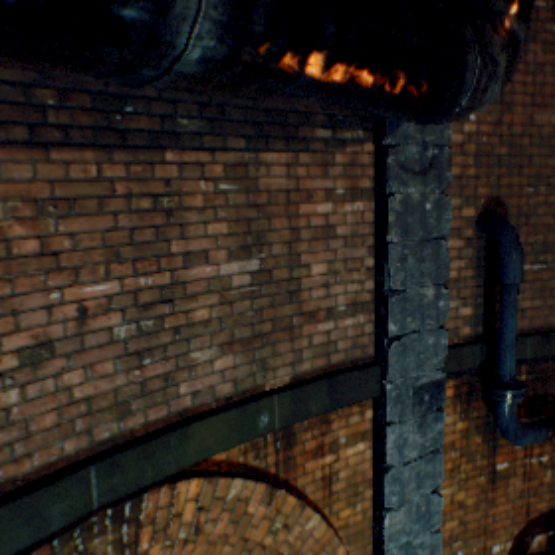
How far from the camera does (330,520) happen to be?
5240 mm

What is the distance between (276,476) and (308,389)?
28.0 inches

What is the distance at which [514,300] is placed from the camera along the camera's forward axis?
528 cm

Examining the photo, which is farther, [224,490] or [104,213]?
[224,490]

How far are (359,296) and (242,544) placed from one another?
2.06 m

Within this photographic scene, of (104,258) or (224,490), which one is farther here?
(224,490)

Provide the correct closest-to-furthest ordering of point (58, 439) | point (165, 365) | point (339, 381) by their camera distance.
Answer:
point (58, 439), point (165, 365), point (339, 381)

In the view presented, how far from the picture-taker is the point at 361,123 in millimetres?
4890

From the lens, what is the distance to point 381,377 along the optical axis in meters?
5.19

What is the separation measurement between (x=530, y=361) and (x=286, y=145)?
325 cm

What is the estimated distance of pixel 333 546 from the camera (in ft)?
16.7

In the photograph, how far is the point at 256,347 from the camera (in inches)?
181

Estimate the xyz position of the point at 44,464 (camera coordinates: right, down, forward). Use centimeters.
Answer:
(-119, 99, 356)

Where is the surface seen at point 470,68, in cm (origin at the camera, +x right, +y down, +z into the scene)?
(106, -114, 335)

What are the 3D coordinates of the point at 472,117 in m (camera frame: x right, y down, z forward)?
(1.72, -1.40, 5.39)

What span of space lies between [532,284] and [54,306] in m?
4.31

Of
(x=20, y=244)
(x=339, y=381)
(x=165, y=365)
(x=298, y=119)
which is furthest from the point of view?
(x=339, y=381)

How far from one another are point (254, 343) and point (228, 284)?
497mm

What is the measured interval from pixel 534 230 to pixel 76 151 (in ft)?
13.6

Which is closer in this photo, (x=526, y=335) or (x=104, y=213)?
(x=104, y=213)

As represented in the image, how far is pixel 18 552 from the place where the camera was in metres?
3.36

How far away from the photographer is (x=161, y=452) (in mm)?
4003

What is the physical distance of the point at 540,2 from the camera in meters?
5.43
